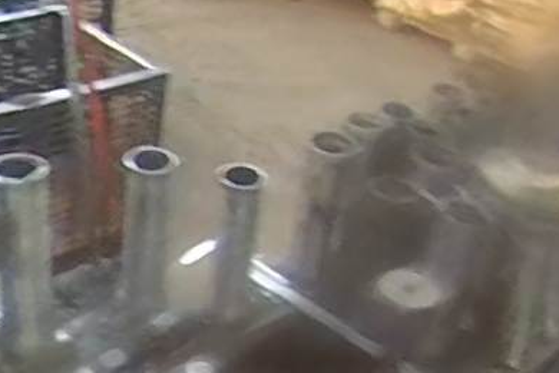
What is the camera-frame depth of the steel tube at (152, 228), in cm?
91.5
